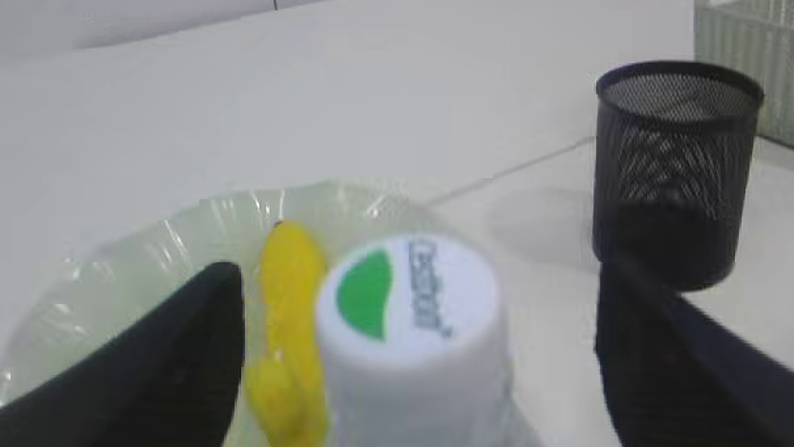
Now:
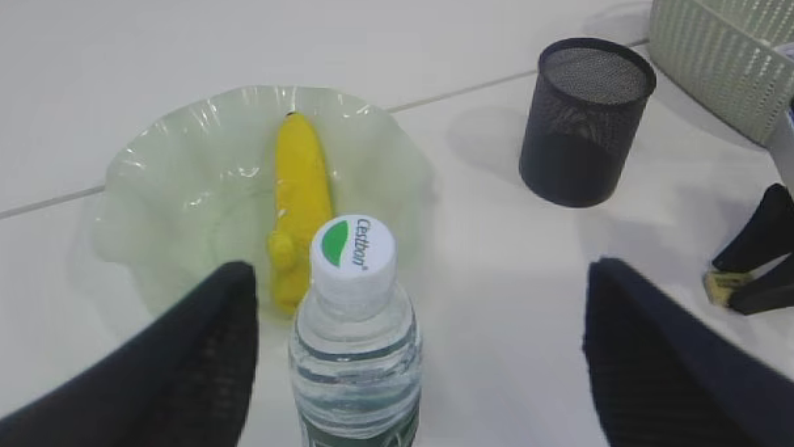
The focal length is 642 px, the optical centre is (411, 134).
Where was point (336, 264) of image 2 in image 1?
[376, 334]
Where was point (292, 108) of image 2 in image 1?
[280, 216]
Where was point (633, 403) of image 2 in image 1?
on the gripper
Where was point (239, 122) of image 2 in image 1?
[209, 246]
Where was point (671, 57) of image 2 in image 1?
hidden
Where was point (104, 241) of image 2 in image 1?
hidden
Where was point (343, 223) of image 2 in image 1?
[379, 252]
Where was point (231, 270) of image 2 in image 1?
on the gripper
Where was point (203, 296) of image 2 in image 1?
on the gripper
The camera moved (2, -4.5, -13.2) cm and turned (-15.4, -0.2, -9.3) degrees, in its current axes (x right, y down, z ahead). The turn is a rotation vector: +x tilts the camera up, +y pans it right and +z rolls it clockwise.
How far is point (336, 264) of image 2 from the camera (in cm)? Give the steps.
Same point in image 1: (376, 334)
Lens distortion: small
Without the rotation = (376, 334) rotated by (15.4, 0.2, 9.3) degrees = (363, 148)
Disparity in y = 148 − 264 = -116 px
Pixels from centre = 148 − 134 = 14 px
Depth = (focal length × move down − pixels from centre × move ahead) ÷ disparity = (642 × (-4.5) − 14 × (-13.2)) ÷ (-116) = (-2889 − (-184.8)) ÷ (-116) = -2704.2 ÷ (-116) = 23.3 cm
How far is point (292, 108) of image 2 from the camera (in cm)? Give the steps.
Same point in image 1: (280, 216)
Lens distortion: small
Without the rotation = (280, 216) rotated by (15.4, 0.2, 9.3) degrees = (284, 21)
Disparity in y = 21 − 108 = -87 px
Pixels from centre = 21 − 134 = -113 px
Depth = (focal length × move down − pixels from centre × move ahead) ÷ disparity = (642 × (-4.5) − (-113) × (-13.2)) ÷ (-87) = (-2889 − 1491.6) ÷ (-87) = -4380.6 ÷ (-87) = 50.4 cm
